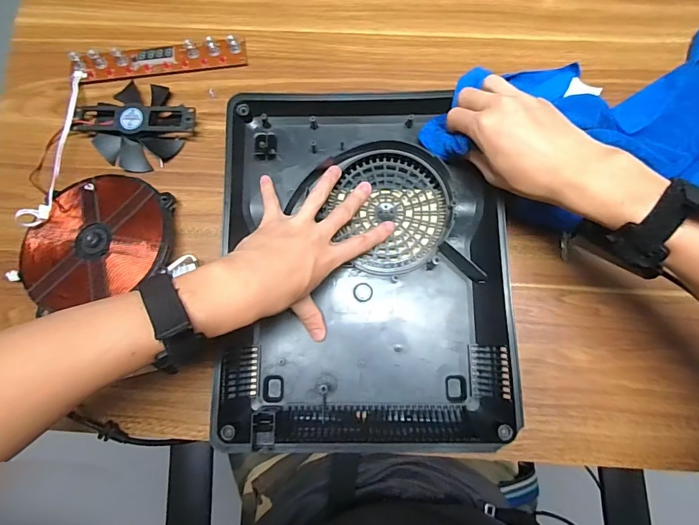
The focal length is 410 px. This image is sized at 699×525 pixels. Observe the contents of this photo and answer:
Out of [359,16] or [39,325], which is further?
[359,16]

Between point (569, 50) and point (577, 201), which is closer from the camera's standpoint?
point (577, 201)

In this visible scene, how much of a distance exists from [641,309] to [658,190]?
0.183 meters

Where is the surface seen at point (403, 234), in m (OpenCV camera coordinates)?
(0.056, -0.029, 0.430)

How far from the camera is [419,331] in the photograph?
412mm

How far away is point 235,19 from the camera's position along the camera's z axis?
503 millimetres

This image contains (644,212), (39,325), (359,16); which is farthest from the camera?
(359,16)

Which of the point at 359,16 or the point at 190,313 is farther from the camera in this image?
the point at 359,16

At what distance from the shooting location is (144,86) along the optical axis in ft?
1.544

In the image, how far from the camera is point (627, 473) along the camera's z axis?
19.35 inches

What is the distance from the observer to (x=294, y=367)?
1.358ft

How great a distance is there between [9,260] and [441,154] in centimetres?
48.5

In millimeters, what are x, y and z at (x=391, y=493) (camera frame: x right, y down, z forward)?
(50, 277, 496)

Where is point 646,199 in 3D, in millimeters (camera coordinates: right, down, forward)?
(212, -45, 293)

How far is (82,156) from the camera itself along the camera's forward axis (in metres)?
0.458

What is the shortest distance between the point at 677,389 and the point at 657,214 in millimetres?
235

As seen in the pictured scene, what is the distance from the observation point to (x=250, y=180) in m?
0.424

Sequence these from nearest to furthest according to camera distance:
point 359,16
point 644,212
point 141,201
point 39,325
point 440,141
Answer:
point 39,325
point 644,212
point 440,141
point 141,201
point 359,16

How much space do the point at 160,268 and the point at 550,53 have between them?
1.638 feet

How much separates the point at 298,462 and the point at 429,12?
60.2 cm

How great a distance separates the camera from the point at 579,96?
41.6cm

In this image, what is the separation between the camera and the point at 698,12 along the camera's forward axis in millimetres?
479

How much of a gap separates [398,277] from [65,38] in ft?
1.571
